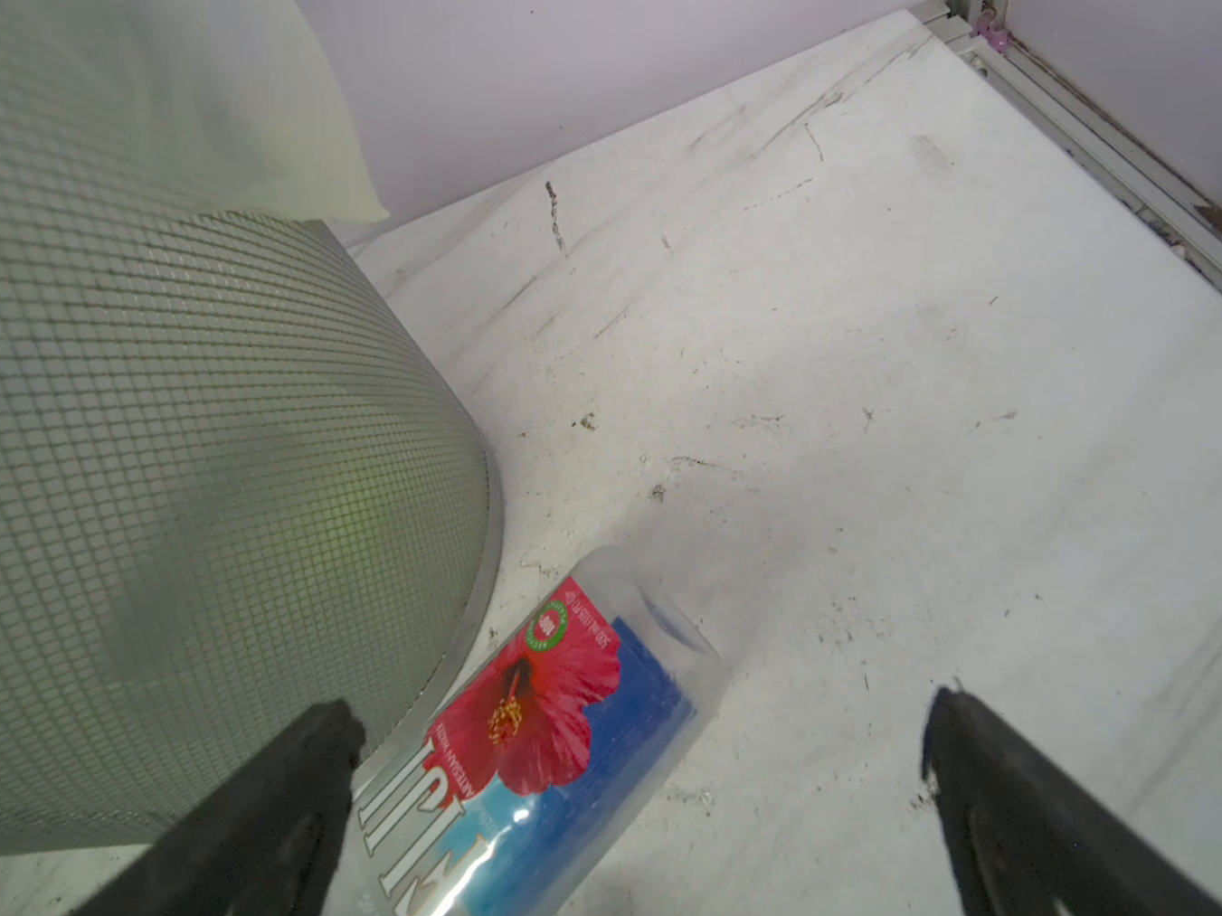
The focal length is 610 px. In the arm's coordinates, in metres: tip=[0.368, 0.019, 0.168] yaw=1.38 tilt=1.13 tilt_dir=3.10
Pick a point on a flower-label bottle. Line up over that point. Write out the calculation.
Flower-label bottle: pixel (555, 729)
Spot straight below the gripper: (771, 814)
Gap right in the picture ≈ -0.053 m
Gap up in the picture ≈ 0.016 m
Picture right, in the arm's axes = (cos(yaw), sin(yaw)) = (cos(1.38), sin(1.38)) = (0.190, 0.982)
Picture up, in the arm's axes = (-sin(yaw), cos(yaw)) = (-0.982, 0.190)
Move = gap right · picture right + gap up · picture up = -0.053 · (0.190, 0.982) + 0.016 · (-0.982, 0.190) = (-0.026, -0.049) m
Goal = tip + move = (0.368, 0.019) + (-0.026, -0.049) = (0.342, -0.030) m
Length of the move = √((-0.026)² + (-0.049)²) = 0.055 m
Lined up before moving (within 0.02 m)? 0.055 ≥ 0.02, so no
